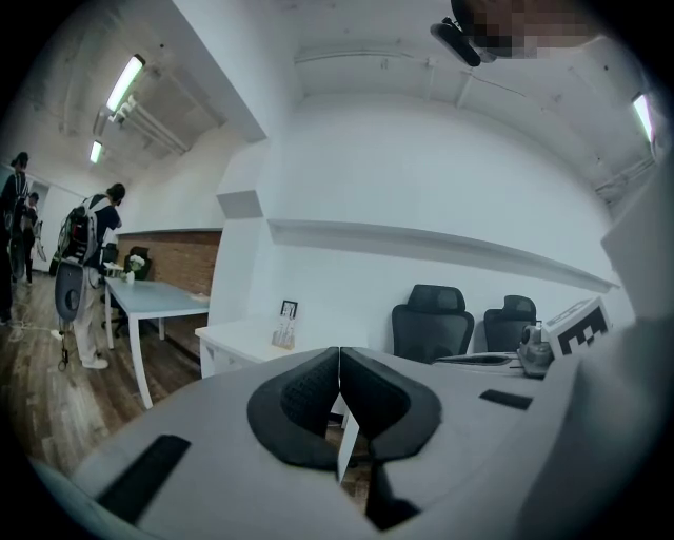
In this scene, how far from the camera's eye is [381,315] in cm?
101.9

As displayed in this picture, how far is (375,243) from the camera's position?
1.083 metres

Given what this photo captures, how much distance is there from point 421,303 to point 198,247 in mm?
2097

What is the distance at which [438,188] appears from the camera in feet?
2.948

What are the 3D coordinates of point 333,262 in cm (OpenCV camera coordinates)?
(-3.3, -5.7, 111.5)

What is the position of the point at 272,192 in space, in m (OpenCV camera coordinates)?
(-0.493, -0.584, 1.075)

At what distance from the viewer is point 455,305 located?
813 millimetres

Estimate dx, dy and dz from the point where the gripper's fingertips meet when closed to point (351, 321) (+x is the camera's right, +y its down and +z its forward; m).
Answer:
(0.082, 0.292, 0.937)

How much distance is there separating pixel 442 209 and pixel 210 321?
1.863 meters

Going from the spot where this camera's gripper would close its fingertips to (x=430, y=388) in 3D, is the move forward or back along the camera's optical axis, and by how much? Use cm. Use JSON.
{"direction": "back", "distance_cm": 5.9}

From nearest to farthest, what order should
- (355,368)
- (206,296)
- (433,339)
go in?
(355,368), (433,339), (206,296)

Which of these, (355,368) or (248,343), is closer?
(355,368)

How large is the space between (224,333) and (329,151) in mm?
1378

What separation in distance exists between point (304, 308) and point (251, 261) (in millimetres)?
502

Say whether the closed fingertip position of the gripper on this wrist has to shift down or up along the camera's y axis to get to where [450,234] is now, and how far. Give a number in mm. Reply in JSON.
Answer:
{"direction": "up", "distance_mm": 277}

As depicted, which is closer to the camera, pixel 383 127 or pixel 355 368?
pixel 355 368

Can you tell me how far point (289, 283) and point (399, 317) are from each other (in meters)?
0.802

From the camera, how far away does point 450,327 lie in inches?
31.63

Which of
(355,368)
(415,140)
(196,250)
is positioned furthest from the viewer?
(196,250)

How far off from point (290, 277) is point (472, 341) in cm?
141.1

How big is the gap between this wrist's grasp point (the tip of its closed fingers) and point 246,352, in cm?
62.4

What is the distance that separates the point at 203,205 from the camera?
1.258m

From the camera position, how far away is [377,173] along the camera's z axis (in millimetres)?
975

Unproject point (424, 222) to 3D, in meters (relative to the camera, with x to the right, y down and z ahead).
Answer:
(0.537, -0.298, 0.891)

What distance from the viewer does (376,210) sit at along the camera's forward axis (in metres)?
0.947

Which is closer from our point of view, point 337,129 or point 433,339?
point 433,339

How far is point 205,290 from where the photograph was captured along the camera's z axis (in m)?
1.294
